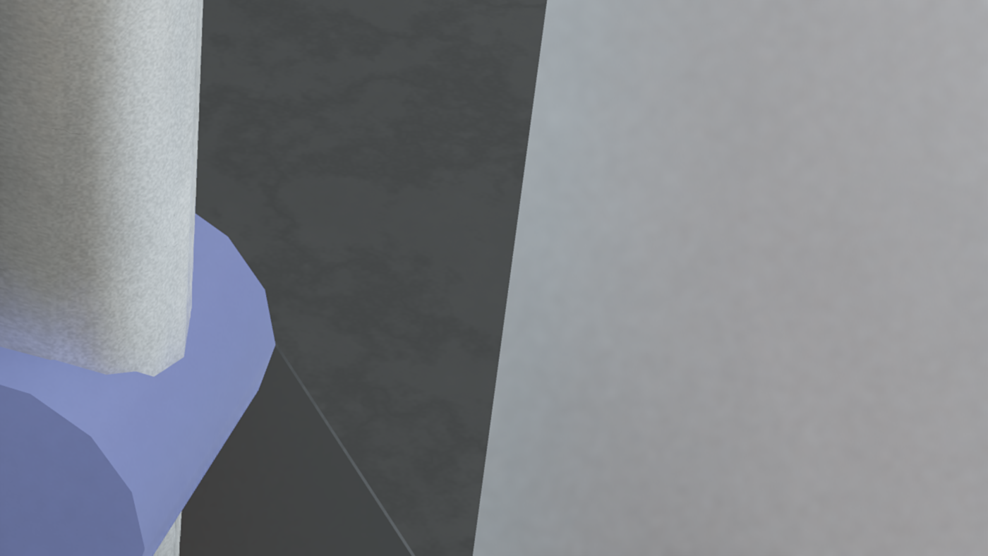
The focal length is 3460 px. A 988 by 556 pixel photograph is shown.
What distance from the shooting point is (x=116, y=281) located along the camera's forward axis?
0.704 metres

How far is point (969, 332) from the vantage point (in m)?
0.986

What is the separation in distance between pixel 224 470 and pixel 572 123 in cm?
24.4

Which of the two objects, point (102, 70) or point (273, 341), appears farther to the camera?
point (273, 341)

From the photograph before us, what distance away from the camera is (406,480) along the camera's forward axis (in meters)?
2.377

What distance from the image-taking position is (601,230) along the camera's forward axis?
3.901ft

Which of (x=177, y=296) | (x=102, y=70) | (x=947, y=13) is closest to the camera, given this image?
(x=102, y=70)

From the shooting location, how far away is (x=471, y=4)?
283.3 cm

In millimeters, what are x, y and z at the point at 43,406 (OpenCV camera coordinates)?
(-92, 26, 705)

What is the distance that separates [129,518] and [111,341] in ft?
0.121

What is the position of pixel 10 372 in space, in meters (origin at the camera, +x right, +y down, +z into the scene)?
(-0.099, 0.019, 0.709)

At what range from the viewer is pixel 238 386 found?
0.758m

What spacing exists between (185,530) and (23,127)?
1.043 feet

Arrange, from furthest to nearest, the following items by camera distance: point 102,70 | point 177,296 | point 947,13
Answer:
point 947,13 → point 177,296 → point 102,70

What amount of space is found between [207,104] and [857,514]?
167.0cm

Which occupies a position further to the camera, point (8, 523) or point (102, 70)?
point (8, 523)

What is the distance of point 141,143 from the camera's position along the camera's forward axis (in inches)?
27.00

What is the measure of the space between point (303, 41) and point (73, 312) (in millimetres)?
2072

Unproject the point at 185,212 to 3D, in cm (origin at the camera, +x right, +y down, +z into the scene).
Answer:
(-6.3, -1.3, 71.1)

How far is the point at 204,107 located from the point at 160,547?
76.28 inches

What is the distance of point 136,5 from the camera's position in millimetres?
664

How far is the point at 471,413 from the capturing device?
7.999 ft
